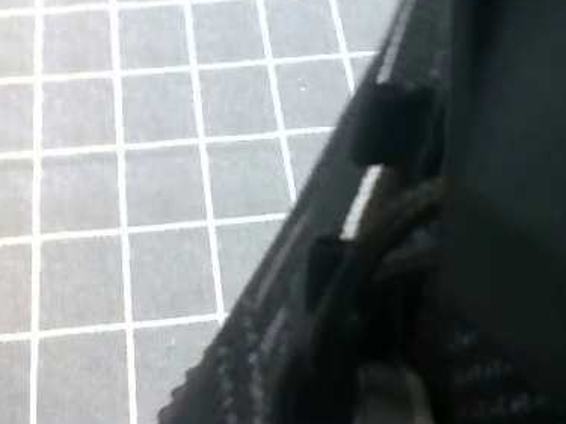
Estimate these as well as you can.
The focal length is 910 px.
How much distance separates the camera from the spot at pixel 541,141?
7.7 cm
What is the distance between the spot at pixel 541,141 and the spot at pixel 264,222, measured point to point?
33.5 cm
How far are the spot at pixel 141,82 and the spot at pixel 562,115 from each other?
39.4 cm
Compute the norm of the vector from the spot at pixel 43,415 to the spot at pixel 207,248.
10.0 cm
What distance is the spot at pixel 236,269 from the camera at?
39.7 cm
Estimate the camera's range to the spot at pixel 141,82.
45.4 cm
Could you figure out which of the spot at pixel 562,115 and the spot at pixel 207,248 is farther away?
the spot at pixel 207,248
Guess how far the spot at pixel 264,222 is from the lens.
41.1 cm
